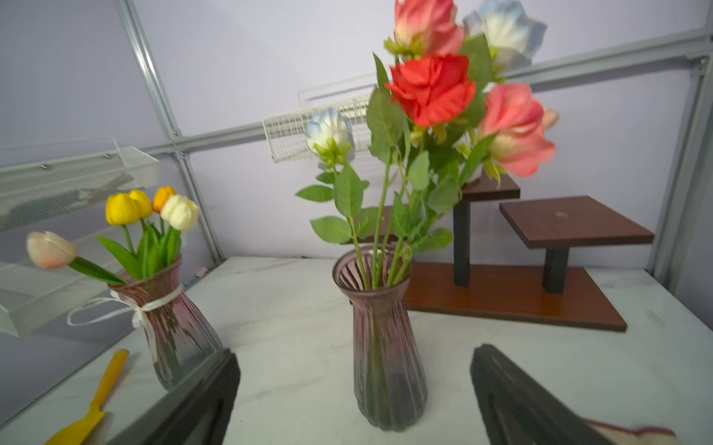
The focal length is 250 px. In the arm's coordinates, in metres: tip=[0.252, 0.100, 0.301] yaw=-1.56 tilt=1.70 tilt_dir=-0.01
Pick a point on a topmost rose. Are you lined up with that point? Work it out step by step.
Topmost rose: at (424, 23)
Where the gripper would land if it went straight down: below the image
Error right in the image ≈ 0.096 m
Error up in the image ≈ 0.220 m
Image right, in the arm's axes = (cos(yaw), sin(yaw)) = (cos(-1.56), sin(-1.56)) = (0.011, -1.000)
Image up, in the arm's axes = (-sin(yaw), cos(yaw)) = (1.000, 0.011)
Move = error right × image right + error up × image up = 0.096 × (0.011, -1.000) + 0.220 × (1.000, 0.011) = (0.221, -0.094) m
Goal = tip + move = (0.252, 0.100) + (0.221, -0.094) = (0.473, 0.006) m
Length of the move = √(0.221² + (-0.094)²) = 0.240 m
Lined up (within 0.02 m)? 0.240 ≥ 0.02, so no
